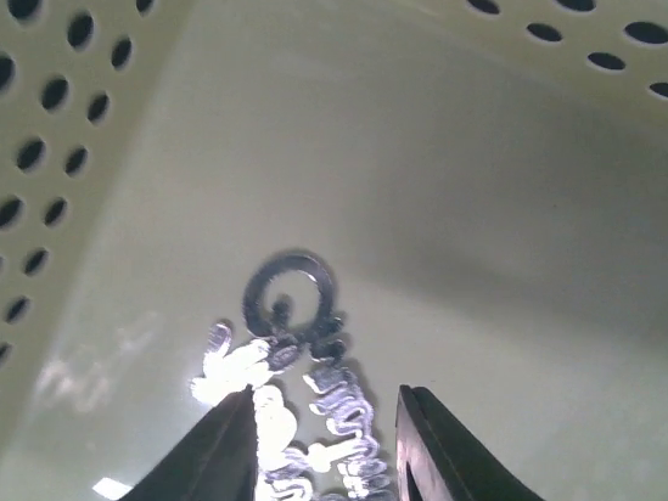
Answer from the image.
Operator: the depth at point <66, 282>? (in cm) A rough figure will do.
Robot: roughly 15 cm
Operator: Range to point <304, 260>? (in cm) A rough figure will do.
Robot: roughly 14 cm
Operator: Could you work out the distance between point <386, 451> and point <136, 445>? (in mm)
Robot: roughly 82 mm
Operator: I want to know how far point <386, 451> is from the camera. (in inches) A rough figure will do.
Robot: roughly 6 in
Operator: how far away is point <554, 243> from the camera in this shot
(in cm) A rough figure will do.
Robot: roughly 13 cm
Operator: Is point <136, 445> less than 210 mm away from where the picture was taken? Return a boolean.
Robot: true
